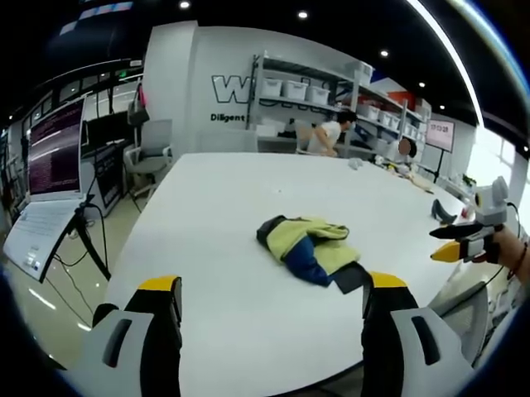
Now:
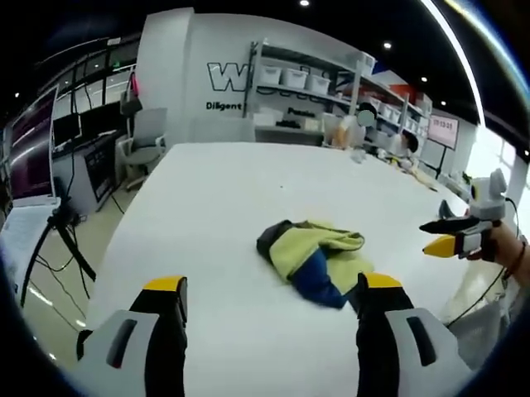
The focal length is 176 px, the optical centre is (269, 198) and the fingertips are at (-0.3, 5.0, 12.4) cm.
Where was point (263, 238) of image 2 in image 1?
[262, 229]
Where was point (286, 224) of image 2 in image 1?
[281, 218]
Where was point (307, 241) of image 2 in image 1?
[297, 230]
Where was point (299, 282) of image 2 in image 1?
[290, 263]
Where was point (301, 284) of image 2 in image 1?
[292, 264]
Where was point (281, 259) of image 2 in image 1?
[276, 244]
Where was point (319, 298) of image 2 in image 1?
[307, 276]
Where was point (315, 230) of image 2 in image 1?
[305, 222]
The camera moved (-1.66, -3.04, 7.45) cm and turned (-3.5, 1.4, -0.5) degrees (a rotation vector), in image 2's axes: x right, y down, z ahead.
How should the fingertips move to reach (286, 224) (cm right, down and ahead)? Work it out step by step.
In image 1: (281, 218)
Lens distortion: small
With the camera's turn undone = (281, 218) rotated by (3.5, -1.4, 0.5) degrees = (277, 207)
Disparity in y = 207 - 224 = -17 px
Pixels from centre = 207 - 198 = 9 px
Depth = (focal length * move down - pixels from centre * move ahead) / disparity = (176 * (-3.04) - 9 * 7.45) / (-17) = (-535.04 - 67.05) / (-17) = -602.09 / (-17) = 35.4 cm
Right of the camera ~ 3.7 cm
Down from the camera ~ 5.4 cm
Offset = (right, down, depth) - fingertips = (3.7, 5.4, 35.4) - (-0.3, 5.0, 12.4) = (4.0, 0.4, 23.0) cm
Between the fingers? no
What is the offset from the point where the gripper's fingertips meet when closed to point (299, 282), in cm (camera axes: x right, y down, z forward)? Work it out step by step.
In image 1: (290, 263)
Lens distortion: too large to triangulate
Depth by eye ~ 26.1 cm
Right of the camera ~ 5.0 cm
Down from the camera ~ 13.8 cm
Offset = (right, down, depth) - fingertips = (5.0, 13.8, 26.1) - (-0.3, 5.0, 12.4) = (5.3, 8.8, 13.7) cm
Between the fingers? no
